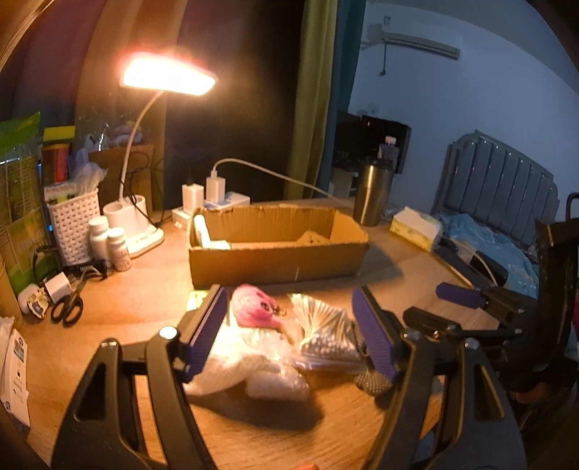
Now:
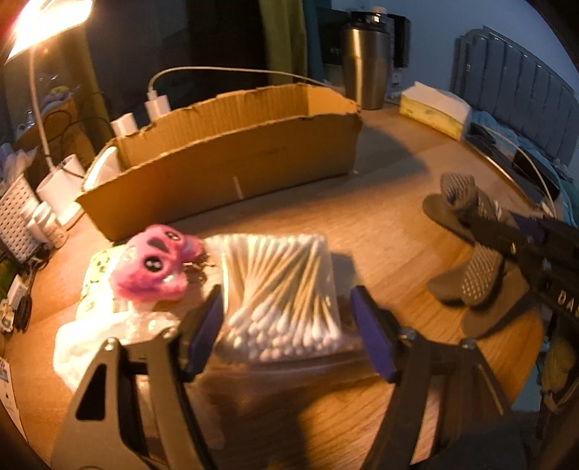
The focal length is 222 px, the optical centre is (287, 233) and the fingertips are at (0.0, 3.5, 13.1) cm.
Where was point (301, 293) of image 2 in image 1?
[338, 329]
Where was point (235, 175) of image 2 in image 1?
[299, 266]
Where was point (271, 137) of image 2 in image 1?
[324, 251]
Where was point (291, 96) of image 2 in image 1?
[324, 216]
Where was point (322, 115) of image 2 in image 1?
[352, 243]
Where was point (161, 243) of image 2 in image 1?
[263, 296]
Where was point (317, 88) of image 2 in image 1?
[342, 215]
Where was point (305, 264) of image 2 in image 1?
[339, 318]
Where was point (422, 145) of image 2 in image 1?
[402, 257]
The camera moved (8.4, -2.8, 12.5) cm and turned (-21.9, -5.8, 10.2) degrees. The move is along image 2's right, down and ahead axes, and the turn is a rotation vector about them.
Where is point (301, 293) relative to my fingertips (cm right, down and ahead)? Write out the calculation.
Same point in image 1: (338, 329)
Lens distortion: too large to triangulate
Estimated depth ≈ 10.6 cm
Right of the camera = (x − centre x) × depth / focal length = (301 − 287) × 10.6 / 222 = 0.7 cm
Down from the camera = (y − centre y) × depth / focal length = (293 − 233) × 10.6 / 222 = 2.9 cm
Offset = (right, down, depth) − fingertips = (0.7, 2.9, 10.6) − (0.0, 3.5, 13.1) = (0.7, -0.6, -2.5) cm
Would the fingertips close on that exact spot? maybe
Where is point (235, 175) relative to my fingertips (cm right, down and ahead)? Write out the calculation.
Same point in image 1: (299, 266)
Lens distortion: small
Without the rotation = (299, 266) rotated by (21.9, 5.8, -10.2) degrees = (320, 175)
Disparity in x = 320 − 235 = 85 px
Pixels from centre = 320 − 287 = 33 px
Depth = (focal length × move right − pixels from centre × move ahead) / disparity = (222 × 8.4 − 33 × 12.5) / 85 = (1864.8 − 412.5) / 85 = 1452.3 / 85 = 17.1 cm
Right of the camera ≈ -4.2 cm
Down from the camera ≈ -4.7 cm
Offset = (right, down, depth) − fingertips = (-4.2, -4.7, 17.1) − (0.0, 3.5, 13.1) = (-4.2, -8.2, 4.0) cm
Would the fingertips close on that exact spot? no
